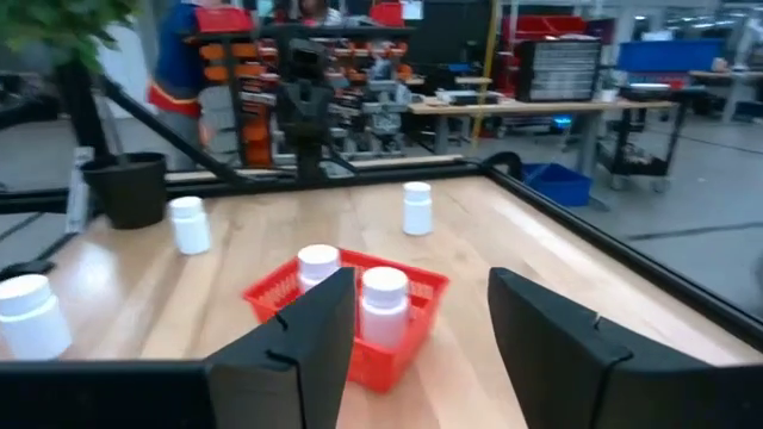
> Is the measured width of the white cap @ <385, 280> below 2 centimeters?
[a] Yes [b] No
b
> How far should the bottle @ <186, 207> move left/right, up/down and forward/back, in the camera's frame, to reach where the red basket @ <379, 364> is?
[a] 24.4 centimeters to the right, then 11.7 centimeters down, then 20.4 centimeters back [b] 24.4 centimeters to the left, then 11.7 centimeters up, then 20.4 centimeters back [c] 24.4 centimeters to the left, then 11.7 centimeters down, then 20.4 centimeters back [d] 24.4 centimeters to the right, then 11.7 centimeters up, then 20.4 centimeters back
a
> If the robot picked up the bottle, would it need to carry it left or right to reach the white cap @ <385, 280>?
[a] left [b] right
b
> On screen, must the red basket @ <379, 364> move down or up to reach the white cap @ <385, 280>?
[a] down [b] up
b
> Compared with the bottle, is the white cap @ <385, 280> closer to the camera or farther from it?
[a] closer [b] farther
a
